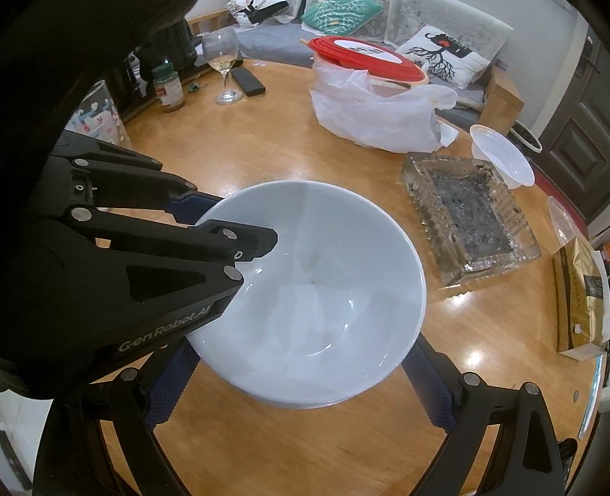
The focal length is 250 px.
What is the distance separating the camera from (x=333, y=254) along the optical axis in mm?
152

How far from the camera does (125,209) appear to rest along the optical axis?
0.254m

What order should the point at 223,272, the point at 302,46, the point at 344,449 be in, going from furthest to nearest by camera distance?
the point at 302,46 → the point at 344,449 → the point at 223,272

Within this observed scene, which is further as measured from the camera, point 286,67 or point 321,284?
point 286,67

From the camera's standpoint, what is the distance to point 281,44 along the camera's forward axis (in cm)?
89.4

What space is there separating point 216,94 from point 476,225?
48.7 cm

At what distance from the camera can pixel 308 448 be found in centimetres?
14.6

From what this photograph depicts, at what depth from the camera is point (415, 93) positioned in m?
0.208

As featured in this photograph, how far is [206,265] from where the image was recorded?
76 millimetres

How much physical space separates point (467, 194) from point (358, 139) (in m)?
0.159

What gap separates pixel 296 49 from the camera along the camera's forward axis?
854 mm

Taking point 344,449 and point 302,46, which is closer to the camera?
point 344,449

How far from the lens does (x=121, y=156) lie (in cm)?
9.2

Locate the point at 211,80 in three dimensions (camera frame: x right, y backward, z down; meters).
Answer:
(-0.205, -0.431, -0.375)

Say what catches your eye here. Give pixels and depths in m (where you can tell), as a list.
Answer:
- white bowl (320,272): 0.155 m
- jar (169,87): 0.323 m
- rectangular glass tray (469,220)

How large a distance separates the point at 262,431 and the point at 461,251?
22.4 cm

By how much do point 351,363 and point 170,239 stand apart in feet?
0.326

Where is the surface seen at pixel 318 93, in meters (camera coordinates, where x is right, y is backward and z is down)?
(0.020, -0.285, -0.207)
